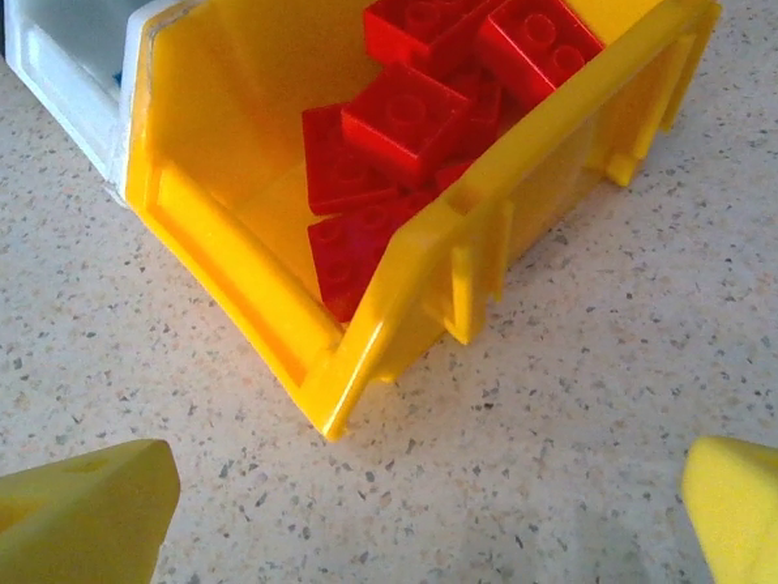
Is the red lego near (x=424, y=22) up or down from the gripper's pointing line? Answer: up
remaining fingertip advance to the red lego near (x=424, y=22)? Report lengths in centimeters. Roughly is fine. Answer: 14 cm
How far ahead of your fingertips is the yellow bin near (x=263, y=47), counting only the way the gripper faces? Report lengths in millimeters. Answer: 124 mm
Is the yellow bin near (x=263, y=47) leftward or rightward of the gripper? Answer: left
